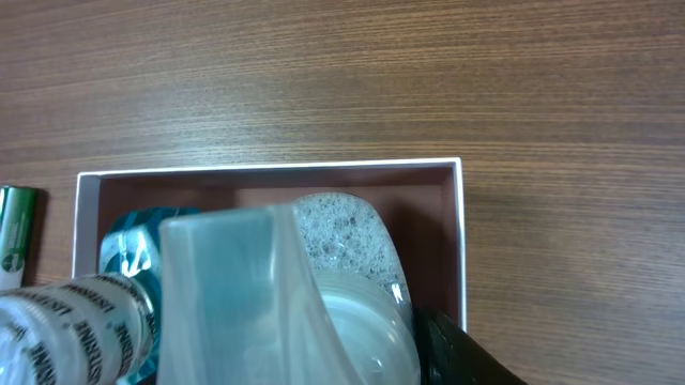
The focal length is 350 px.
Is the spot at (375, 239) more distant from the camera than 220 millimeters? no
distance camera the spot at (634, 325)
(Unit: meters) 0.200 meters
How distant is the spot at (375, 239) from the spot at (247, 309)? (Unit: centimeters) 4.3 centimeters
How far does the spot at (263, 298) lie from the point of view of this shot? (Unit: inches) 3.4 inches
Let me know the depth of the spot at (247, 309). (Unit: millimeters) 86 millimeters
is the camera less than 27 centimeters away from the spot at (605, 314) yes
